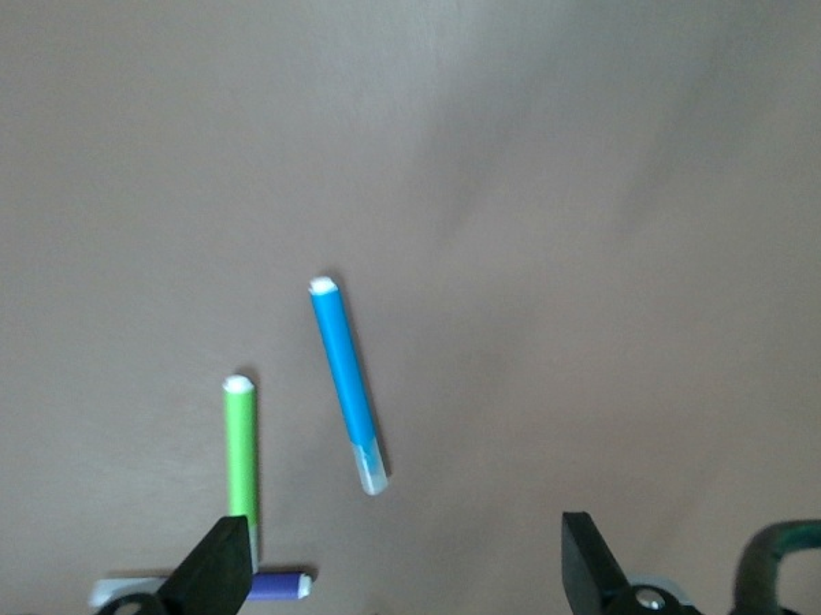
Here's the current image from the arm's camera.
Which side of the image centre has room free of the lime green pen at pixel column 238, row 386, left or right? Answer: Right
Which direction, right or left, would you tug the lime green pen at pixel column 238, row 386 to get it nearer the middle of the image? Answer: Right
